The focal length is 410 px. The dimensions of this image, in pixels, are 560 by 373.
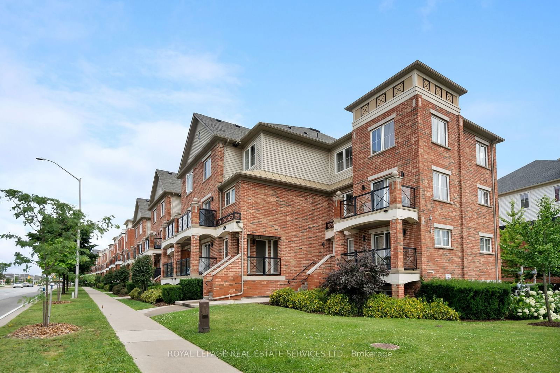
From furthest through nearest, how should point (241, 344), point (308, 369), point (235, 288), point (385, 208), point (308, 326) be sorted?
point (235, 288), point (385, 208), point (308, 326), point (241, 344), point (308, 369)

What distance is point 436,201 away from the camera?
17609 mm

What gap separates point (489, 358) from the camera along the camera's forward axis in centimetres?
723

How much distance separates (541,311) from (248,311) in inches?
412

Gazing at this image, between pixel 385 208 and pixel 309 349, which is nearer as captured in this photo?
pixel 309 349

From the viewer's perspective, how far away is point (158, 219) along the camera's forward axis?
3828 centimetres

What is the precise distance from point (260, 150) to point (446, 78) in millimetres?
10131

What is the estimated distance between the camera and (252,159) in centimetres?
2411

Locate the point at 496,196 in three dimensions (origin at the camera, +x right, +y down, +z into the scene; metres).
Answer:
(11.10, 0.53, 21.06)

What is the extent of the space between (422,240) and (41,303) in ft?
69.2

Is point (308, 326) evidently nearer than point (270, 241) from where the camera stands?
Yes

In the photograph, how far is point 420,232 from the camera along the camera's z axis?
657 inches

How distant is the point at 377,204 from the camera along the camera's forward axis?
60.7ft

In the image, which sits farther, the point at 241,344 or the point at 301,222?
the point at 301,222

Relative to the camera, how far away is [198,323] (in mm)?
11336

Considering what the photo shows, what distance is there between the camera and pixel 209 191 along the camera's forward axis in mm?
25219

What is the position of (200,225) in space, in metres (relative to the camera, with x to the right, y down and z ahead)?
(-4.63, 2.24, 23.77)

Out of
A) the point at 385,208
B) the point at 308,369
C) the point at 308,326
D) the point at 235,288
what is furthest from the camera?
the point at 235,288

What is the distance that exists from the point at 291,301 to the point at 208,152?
12.7 metres

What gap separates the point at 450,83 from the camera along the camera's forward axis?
19109mm

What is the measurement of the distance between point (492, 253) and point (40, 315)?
1998 centimetres

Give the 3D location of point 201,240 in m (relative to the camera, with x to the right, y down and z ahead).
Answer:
(-5.14, 3.56, 26.86)

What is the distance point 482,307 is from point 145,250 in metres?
32.0
